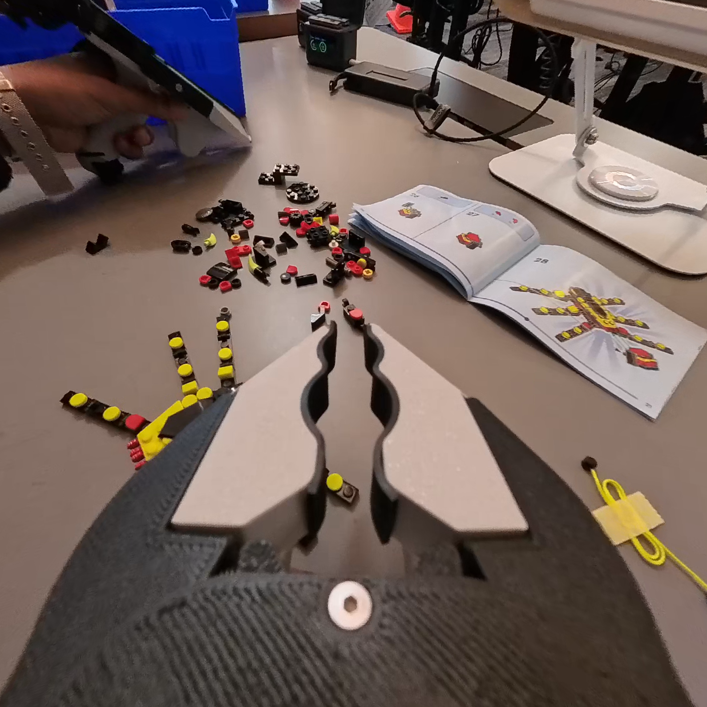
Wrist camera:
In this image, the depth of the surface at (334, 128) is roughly 446 millimeters.
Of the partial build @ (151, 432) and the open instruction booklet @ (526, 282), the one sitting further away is the open instruction booklet.
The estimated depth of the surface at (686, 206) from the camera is 337 millimeters.
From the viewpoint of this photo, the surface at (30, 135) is 274 millimeters away.
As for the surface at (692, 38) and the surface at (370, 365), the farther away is the surface at (692, 38).
